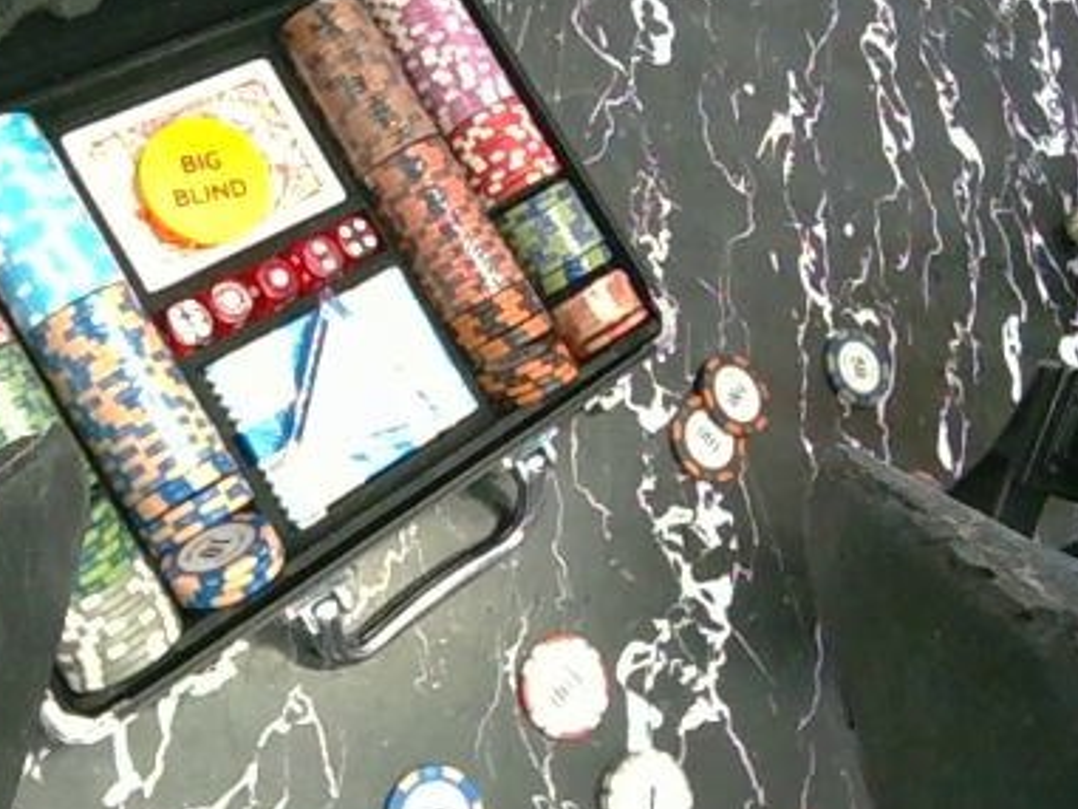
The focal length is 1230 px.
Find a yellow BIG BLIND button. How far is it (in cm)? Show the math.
Pixel: (199, 165)
Endpoints: (137, 181), (270, 181)
Size in pixels = 270 - 137 = 133 px
Physical size ≈ 4.9 cm
Distance from the camera = focal length · physical size / size in pixels = 1230 · 4.9 / 133 = 45.3 cm
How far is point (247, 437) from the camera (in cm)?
43.3
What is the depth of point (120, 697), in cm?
38.2
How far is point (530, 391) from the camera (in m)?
0.475
